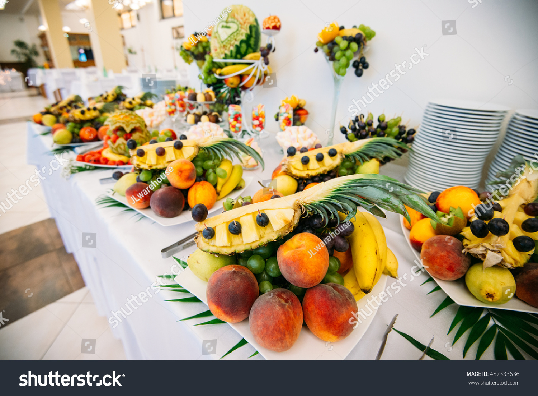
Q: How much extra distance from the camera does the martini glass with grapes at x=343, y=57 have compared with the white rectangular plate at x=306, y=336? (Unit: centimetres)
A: 47.3 centimetres
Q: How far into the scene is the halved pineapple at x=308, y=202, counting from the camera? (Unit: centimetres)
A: 44.6 centimetres
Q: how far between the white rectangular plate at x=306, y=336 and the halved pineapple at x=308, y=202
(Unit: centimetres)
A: 18.6 centimetres
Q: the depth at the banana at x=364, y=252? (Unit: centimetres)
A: 44.6 centimetres
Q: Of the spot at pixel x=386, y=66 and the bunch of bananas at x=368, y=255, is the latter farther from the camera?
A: nope
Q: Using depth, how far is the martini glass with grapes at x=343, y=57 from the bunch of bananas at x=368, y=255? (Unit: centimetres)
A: 65.5 centimetres
